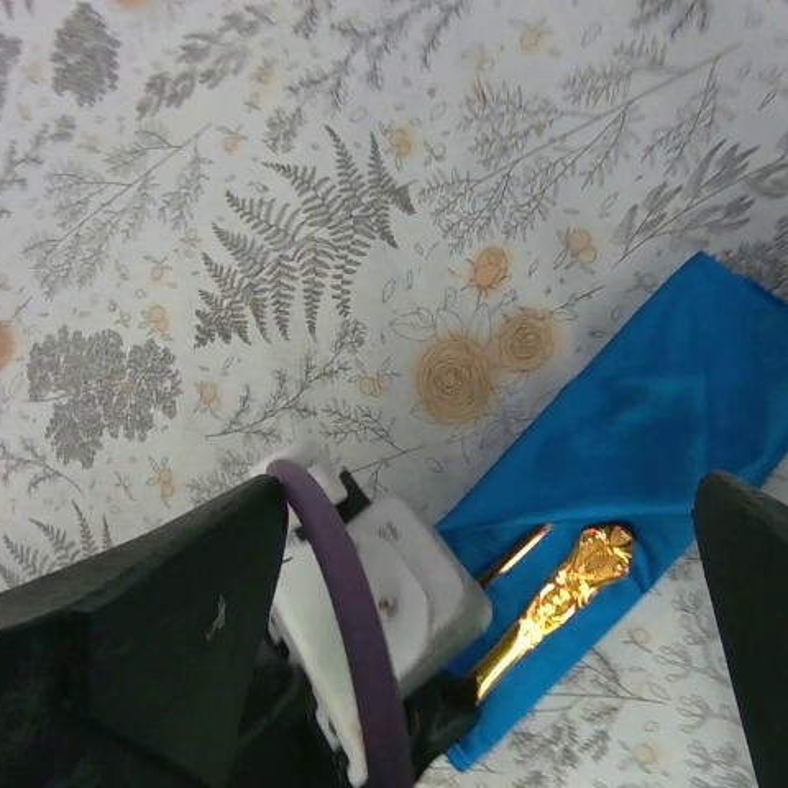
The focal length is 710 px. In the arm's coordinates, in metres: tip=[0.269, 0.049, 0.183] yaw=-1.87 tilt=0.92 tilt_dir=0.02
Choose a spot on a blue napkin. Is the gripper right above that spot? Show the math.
Blue napkin: pixel (698, 394)
Going straight down, the gripper lands at: (636, 439)
Offset right in the picture ≈ 0.026 m
Offset up in the picture ≈ 0.018 m
Picture right, in the arm's axes = (cos(yaw), sin(yaw)) = (cos(-1.87), sin(-1.87)) = (-0.295, -0.956)
Picture up, in the arm's axes = (-sin(yaw), cos(yaw)) = (0.956, -0.295)
Move = offset right × picture right + offset up × picture up = 0.026 × (-0.295, -0.956) + 0.018 × (0.956, -0.295) = (0.010, -0.030) m
Target = tip + move = (0.269, 0.049) + (0.010, -0.030) = (0.279, 0.019) m
Distance to move = √(0.010² + (-0.030)²) = 0.032 m
Lined up (within 0.02 m)? 0.032 ≥ 0.02, so no
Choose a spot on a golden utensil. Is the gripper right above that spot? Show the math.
Golden utensil: pixel (596, 565)
Going straight down, the gripper lands at: (636, 439)
Offset right in the picture ≈ -0.017 m
Offset up in the picture ≈ -0.054 m
Picture right, in the arm's axes = (cos(yaw), sin(yaw)) = (cos(-1.87), sin(-1.87)) = (-0.295, -0.956)
Picture up, in the arm's axes = (-sin(yaw), cos(yaw)) = (0.956, -0.295)
Move = offset right × picture right + offset up × picture up = -0.017 × (-0.295, -0.956) + (-0.054) × (0.956, -0.295) = (-0.047, 0.032) m
Target = tip + move = (0.269, 0.049) + (-0.047, 0.032) = (0.222, 0.081) m
Distance to move = √((-0.047)² + 0.032²) = 0.057 m
Lined up (within 0.02 m)? 0.057 ≥ 0.02, so no
